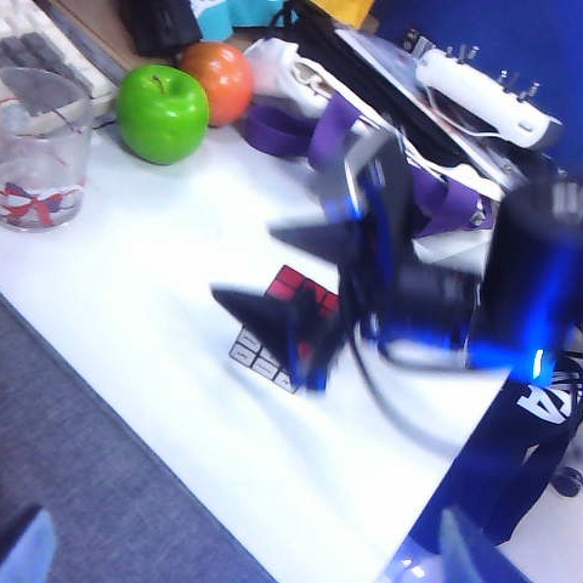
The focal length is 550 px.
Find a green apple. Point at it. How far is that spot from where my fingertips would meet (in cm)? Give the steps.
Where the fingertips would meet: at (243, 514), depth ≈ 9.5 cm
Green apple: at (160, 102), depth ≈ 45.8 cm
Ahead = object depth - fingertip depth = 45.8 - 9.5 = 36.3 cm
Right of the fingertips ≈ -10.3 cm
Down from the fingertips ≈ -19.6 cm
Straight-line distance = √(ahead² + right² + down²) = √(36.3² + (-10.3)² + (-19.6)²) = 42.5 cm
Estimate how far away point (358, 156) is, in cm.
28.8
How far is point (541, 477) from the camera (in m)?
1.12
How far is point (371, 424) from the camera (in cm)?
41.5
